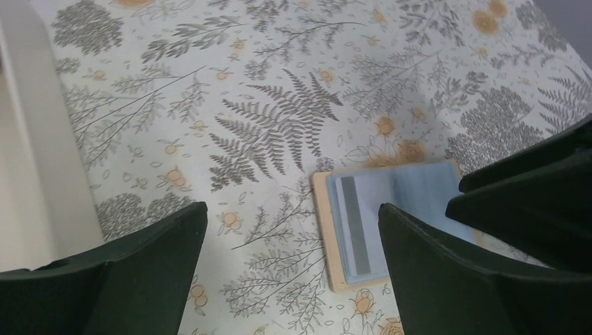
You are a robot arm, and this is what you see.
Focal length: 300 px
Q1. Which way should the end effector shift to line up with the white tray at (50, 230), left or right?
A1. Left

